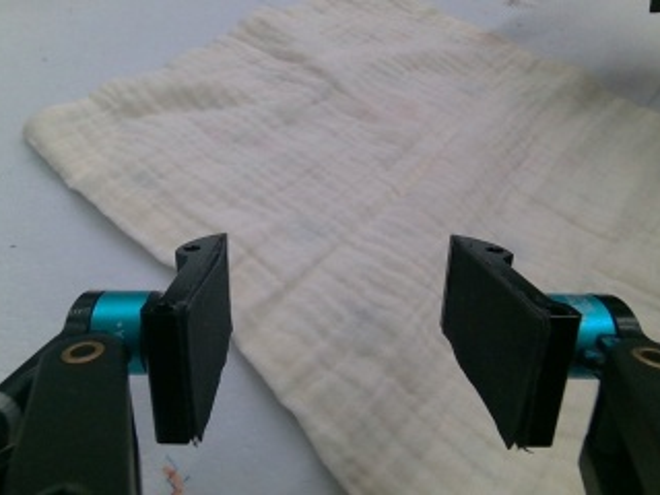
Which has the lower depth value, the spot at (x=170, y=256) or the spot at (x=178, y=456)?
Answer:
spot at (x=178, y=456)
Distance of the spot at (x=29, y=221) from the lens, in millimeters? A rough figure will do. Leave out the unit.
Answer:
175
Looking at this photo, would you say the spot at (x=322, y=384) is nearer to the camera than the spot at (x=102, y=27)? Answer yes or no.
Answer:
yes
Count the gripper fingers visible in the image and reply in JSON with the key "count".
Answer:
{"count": 2}
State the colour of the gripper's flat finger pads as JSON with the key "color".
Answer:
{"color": "black"}
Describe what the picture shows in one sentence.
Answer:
A two-fingered black gripper with blue joints is held open above a crinkled cream cloth lying on a pale surface.
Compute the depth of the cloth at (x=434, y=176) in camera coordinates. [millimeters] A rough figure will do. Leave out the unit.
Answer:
229
